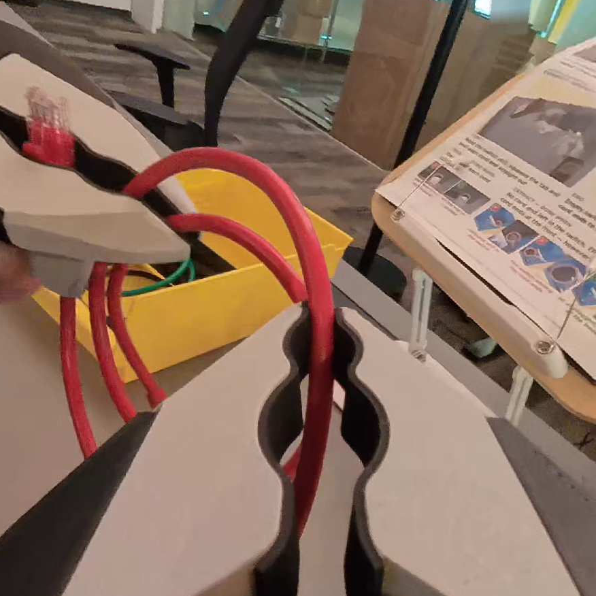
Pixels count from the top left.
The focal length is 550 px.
Camera distance of the surface at (579, 358)? Reply in plain English. The image puts the surface at (579, 358) at a depth of 36.2 centimetres.
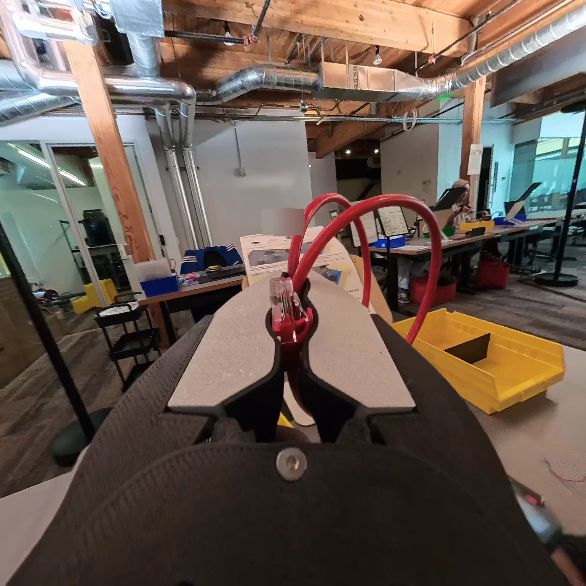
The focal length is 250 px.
Camera distance of the surface at (507, 68)? Reply in plain English. The image puts the surface at (507, 68) at a depth of 346.7 centimetres.
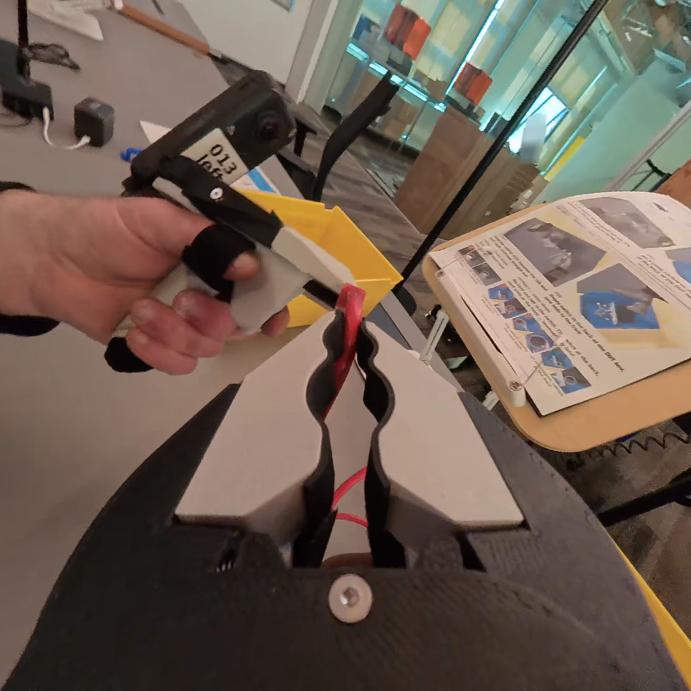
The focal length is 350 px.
Camera distance of the surface at (406, 322)? Reply in plain English. The image puts the surface at (406, 322) at a depth of 73.5 centimetres.
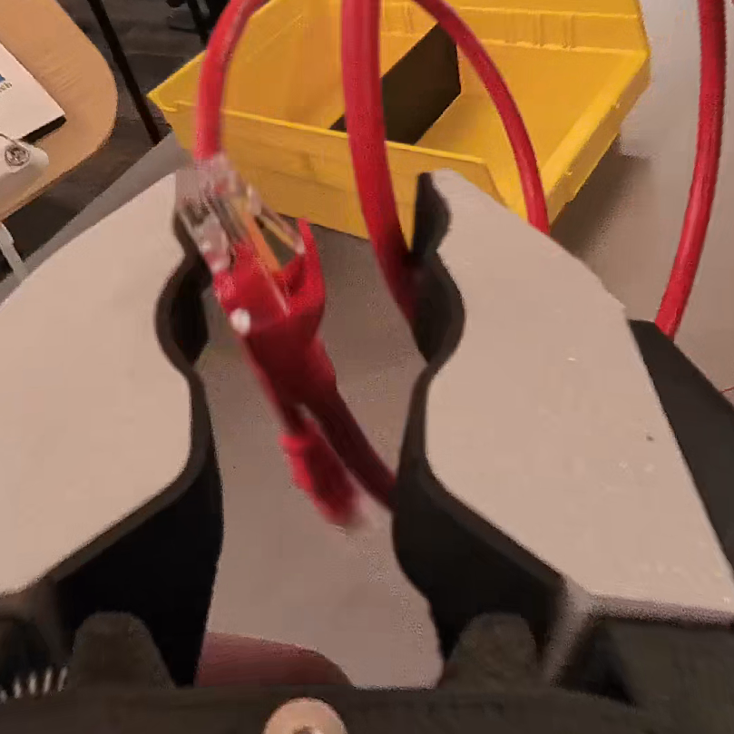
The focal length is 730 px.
Camera distance of the surface at (680, 76)? Reply in plain English. The image puts the surface at (680, 76) at a depth of 55.4 centimetres.
